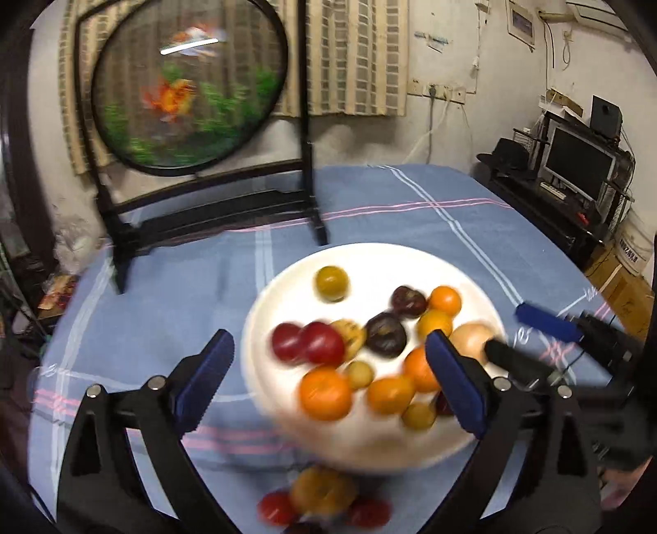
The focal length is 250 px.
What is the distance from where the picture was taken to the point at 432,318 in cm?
21.7

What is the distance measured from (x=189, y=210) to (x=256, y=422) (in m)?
0.317

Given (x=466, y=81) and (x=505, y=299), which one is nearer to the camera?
(x=505, y=299)

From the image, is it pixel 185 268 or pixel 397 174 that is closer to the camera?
pixel 185 268

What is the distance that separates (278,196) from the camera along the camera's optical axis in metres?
0.388

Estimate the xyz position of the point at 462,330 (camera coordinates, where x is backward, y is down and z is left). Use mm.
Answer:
(-180, 58, -110)

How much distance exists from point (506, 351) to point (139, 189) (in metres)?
1.243

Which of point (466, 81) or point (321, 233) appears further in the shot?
point (466, 81)

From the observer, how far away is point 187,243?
37.4cm

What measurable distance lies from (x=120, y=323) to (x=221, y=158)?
10.74 inches

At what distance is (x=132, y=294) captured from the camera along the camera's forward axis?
288mm

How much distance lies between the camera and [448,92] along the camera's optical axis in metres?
0.892

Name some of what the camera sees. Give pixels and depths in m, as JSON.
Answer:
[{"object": "white plate", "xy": [370, 259], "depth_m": 0.311}, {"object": "black stand", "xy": [189, 86], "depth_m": 0.239}, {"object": "monitor desk", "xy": [525, 189], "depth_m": 0.882}]

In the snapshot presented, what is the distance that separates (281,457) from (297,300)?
16.6 cm

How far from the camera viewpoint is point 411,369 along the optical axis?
0.619ft

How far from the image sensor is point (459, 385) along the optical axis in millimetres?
77

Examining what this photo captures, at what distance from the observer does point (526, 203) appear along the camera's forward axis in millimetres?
827

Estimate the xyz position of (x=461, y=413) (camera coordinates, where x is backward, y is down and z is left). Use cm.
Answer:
(-7.1, 5.6, -4.9)
